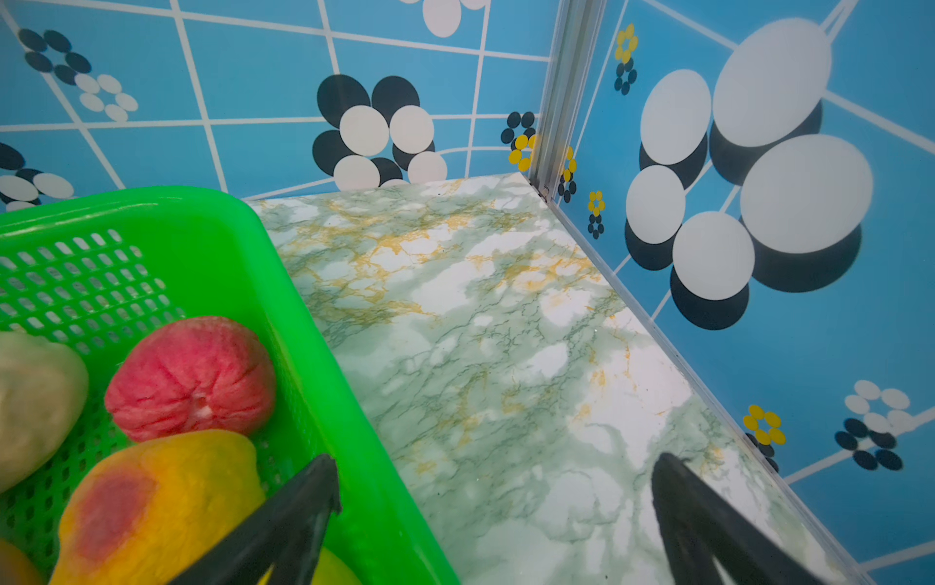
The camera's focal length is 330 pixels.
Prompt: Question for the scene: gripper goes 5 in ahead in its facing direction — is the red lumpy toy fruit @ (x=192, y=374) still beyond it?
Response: No.

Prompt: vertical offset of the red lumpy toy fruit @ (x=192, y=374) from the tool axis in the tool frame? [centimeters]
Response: Down: 2.7 cm.

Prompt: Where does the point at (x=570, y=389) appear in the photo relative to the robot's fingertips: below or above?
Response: Above.

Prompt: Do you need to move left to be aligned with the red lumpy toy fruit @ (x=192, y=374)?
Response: Yes.

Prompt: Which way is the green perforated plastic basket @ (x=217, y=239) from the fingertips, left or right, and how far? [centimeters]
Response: Left: 18.0 cm.

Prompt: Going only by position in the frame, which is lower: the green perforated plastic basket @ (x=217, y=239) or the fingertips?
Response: The fingertips.

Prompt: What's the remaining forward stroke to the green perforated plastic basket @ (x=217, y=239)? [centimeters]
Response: Around 14.5 cm.

